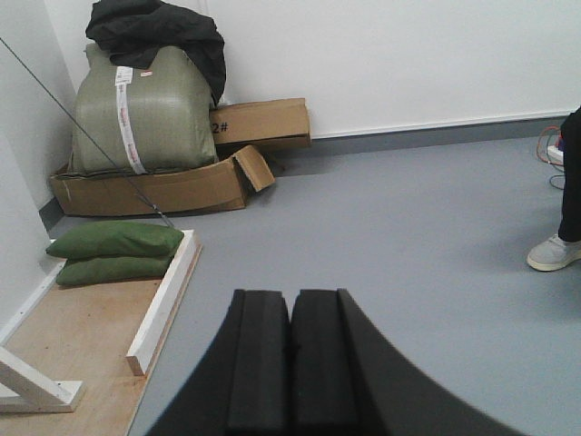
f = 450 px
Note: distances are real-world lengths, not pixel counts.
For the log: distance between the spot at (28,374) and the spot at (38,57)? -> 5.3 feet
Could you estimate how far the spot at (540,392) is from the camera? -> 3.6 feet
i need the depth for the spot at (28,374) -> 3.8 feet
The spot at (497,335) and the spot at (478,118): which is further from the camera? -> the spot at (478,118)
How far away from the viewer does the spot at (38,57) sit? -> 7.1 feet
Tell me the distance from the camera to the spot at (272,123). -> 7.1 feet
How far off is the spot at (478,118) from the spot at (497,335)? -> 4.7 feet
